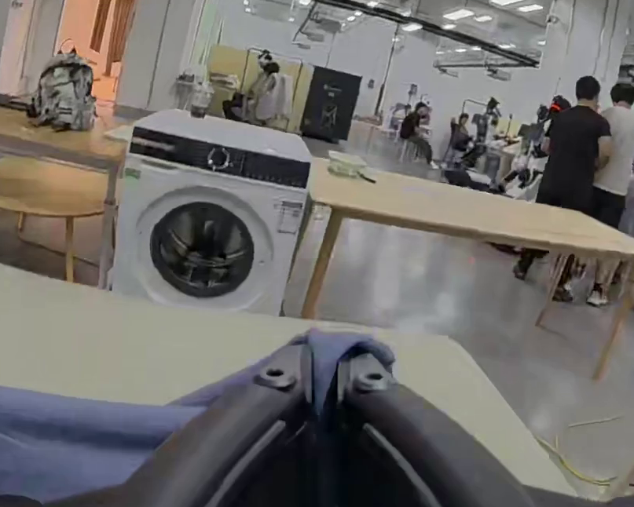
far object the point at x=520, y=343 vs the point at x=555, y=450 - The point at x=520, y=343
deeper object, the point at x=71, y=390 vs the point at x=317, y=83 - The point at x=317, y=83
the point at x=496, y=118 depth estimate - 6.17 m
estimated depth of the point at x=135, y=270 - 1.45 m
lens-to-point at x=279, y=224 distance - 1.43 m
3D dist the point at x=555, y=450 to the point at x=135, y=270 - 1.73 m
